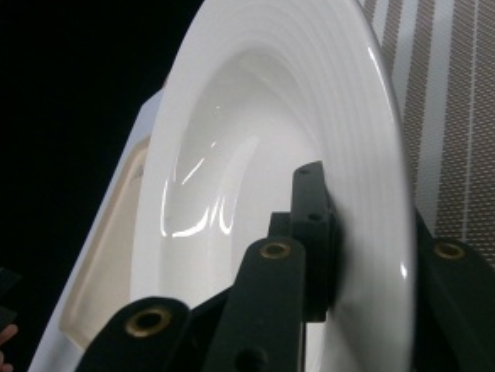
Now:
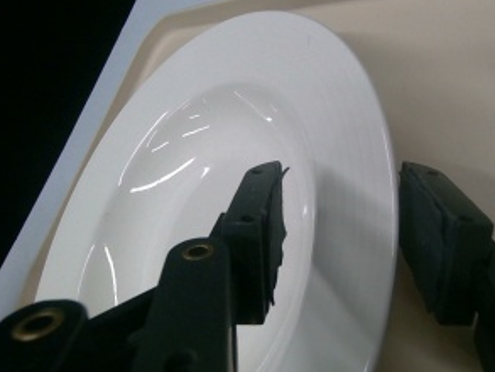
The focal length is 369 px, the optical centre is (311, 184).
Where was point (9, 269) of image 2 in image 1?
[55, 317]
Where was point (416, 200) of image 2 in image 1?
on the gripper
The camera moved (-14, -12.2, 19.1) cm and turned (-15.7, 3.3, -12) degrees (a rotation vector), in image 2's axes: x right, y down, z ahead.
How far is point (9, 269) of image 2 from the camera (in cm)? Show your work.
Match in image 1: (55, 317)
Lens distortion: small
Without the rotation = (55, 317) rotated by (15.7, -3.3, 12) degrees = (21, 157)
Disparity in y = 157 - 269 = -112 px
Pixels from centre = 157 - 184 = -27 px
Depth = (focal length * move down - pixels from centre * move ahead) / disparity = (369 * (-12.2) - (-27) * 19.1) / (-112) = (-4501.8 - (-515.7)) / (-112) = -3986.1 / (-112) = 35.6 cm
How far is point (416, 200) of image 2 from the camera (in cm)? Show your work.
Match in image 1: it moves with the camera, so can't triangulate
Estimated depth ≈ 8.6 cm
